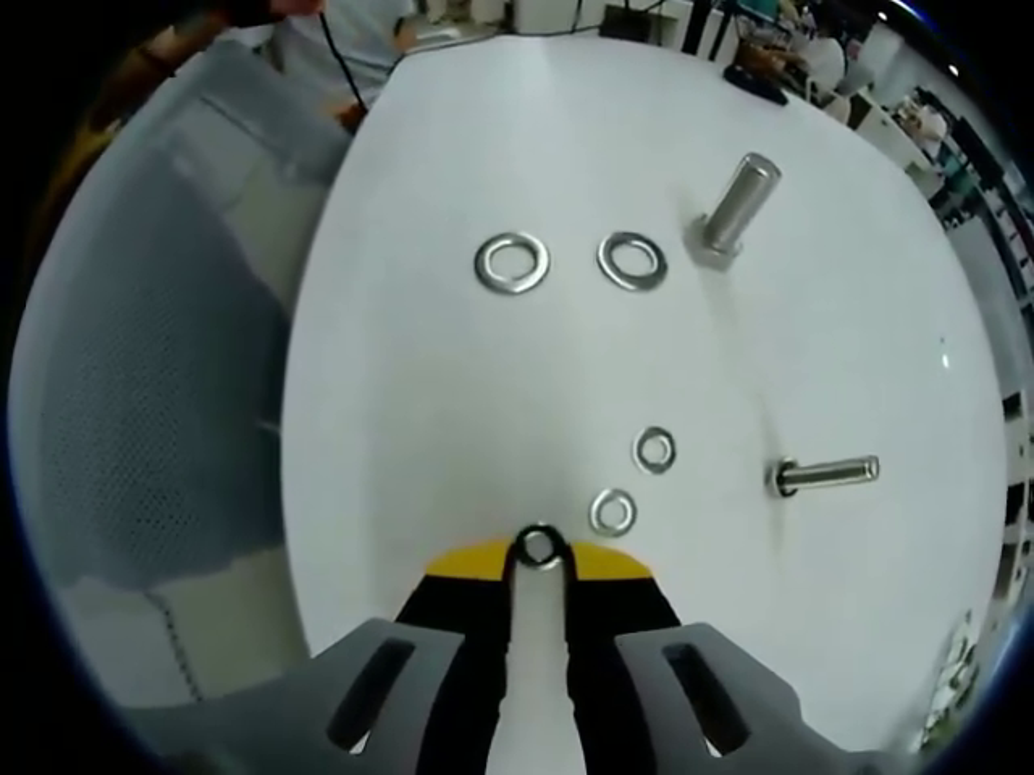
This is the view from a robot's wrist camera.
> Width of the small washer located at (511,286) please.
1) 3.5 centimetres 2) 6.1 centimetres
1) 3.5 centimetres
